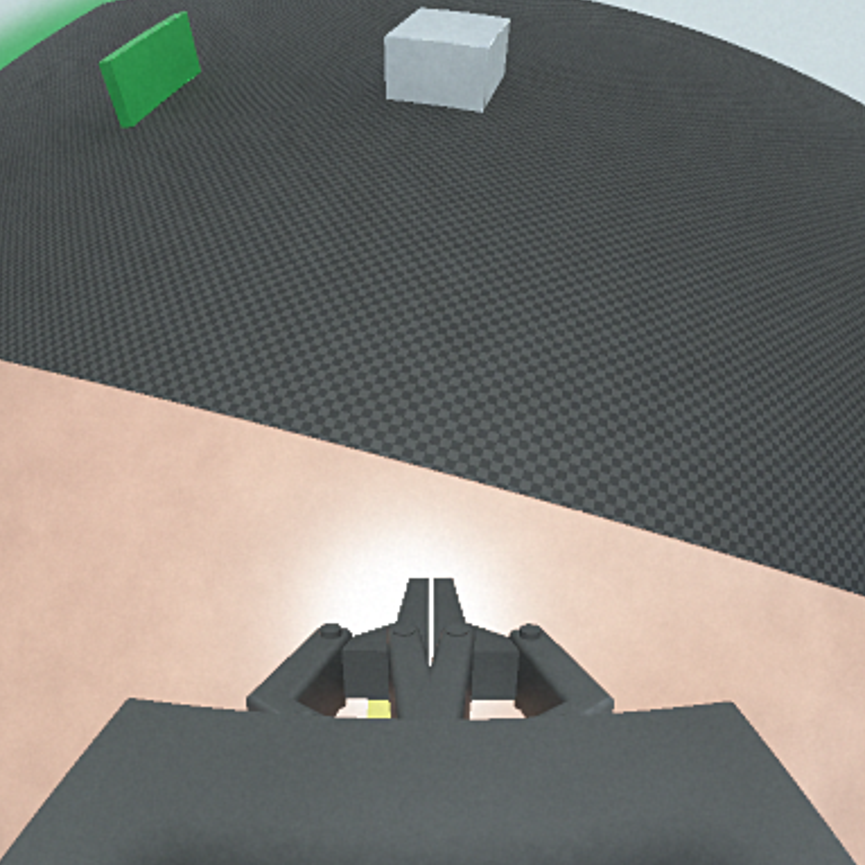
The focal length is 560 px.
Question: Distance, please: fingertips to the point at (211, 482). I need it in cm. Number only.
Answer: 30.4

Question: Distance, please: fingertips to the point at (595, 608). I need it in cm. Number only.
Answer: 25.2

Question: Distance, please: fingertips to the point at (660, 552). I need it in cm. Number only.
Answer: 29.2

